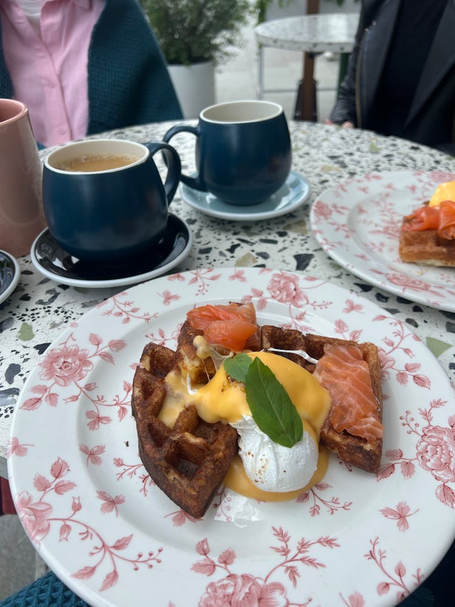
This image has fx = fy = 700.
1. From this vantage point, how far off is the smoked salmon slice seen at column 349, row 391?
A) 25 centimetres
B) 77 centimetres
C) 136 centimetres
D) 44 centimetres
D) 44 centimetres
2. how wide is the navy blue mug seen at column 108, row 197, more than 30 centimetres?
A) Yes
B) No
B) No
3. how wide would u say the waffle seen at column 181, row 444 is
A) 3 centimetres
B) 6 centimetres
B) 6 centimetres
